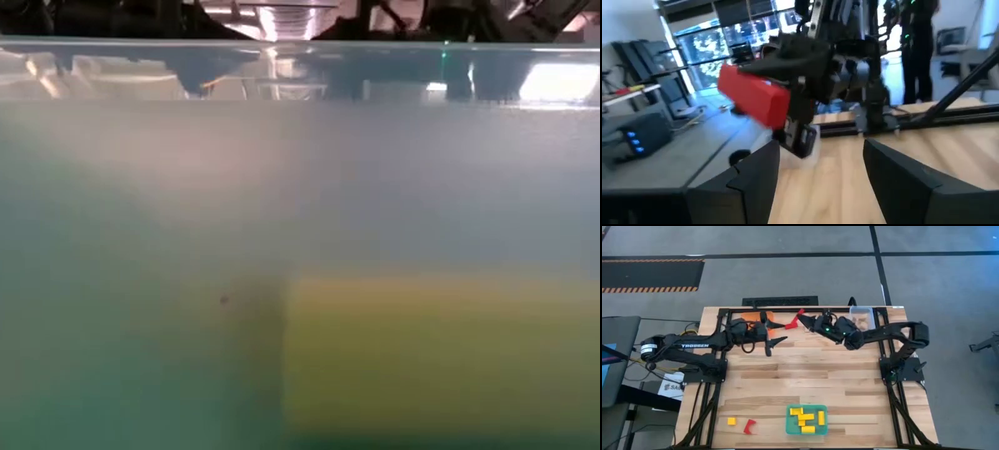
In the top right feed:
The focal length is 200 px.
**Question:** To reach the red block at (x=753, y=94), how far do I go left or right, up or down, forward or back? Roughly is fine. Answer in a sentence.
**Answer:** The fingertips will meet the red block at (x=753, y=94) after a gripper-frame move of 4 cm left, 2 cm up and 4 cm forward.

